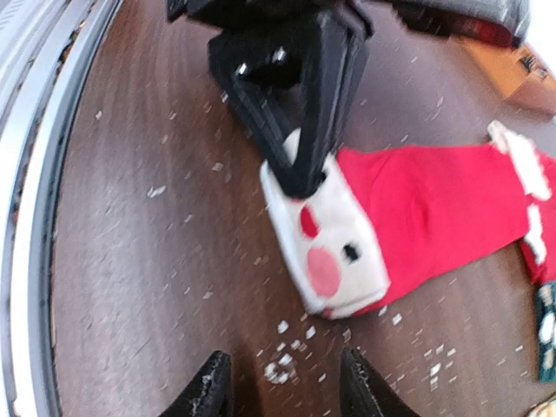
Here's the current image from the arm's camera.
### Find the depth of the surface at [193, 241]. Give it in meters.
0.129

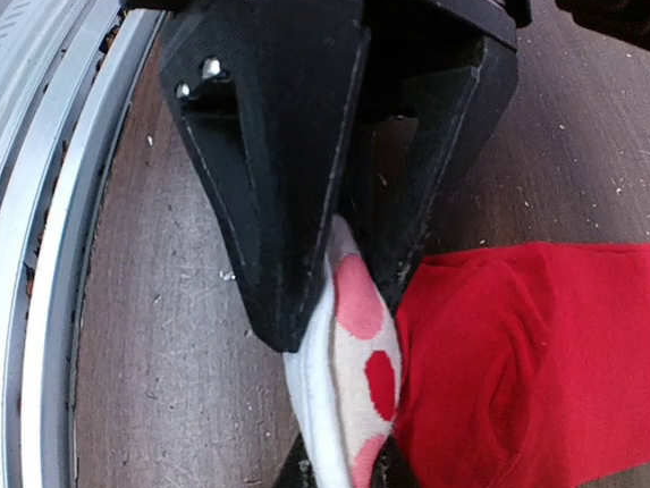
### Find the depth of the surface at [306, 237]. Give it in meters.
0.071

